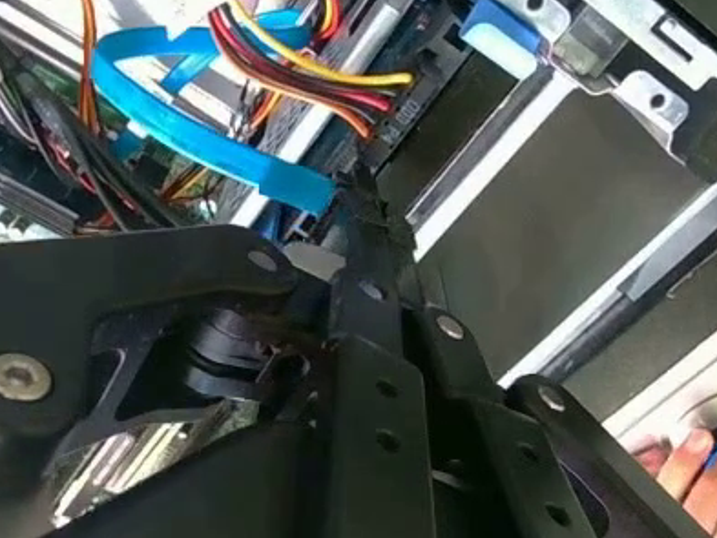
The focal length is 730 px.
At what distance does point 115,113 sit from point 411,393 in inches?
8.35

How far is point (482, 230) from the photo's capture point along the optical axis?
0.292 meters

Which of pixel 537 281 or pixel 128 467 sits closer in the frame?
pixel 537 281

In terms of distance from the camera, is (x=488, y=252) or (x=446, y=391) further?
(x=488, y=252)

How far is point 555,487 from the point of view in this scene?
0.089 meters

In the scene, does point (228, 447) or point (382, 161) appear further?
point (382, 161)

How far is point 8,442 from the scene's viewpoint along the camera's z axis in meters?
0.063

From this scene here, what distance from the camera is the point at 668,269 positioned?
0.556ft

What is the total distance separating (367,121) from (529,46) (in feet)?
0.120

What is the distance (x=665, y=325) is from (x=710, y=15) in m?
0.071

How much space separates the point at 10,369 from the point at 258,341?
0.043m

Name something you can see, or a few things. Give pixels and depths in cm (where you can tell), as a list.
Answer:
- blue wire (199, 119)
- cage (500, 26): 14.8 cm

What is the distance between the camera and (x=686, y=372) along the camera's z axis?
1.367 feet

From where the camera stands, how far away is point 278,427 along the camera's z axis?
0.085m

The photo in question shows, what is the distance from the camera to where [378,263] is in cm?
13.7

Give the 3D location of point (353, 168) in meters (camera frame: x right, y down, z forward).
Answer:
(-0.001, -0.023, 0.167)

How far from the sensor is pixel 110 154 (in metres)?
0.259

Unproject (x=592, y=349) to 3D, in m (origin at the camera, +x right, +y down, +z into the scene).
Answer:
(0.057, 0.020, 0.180)
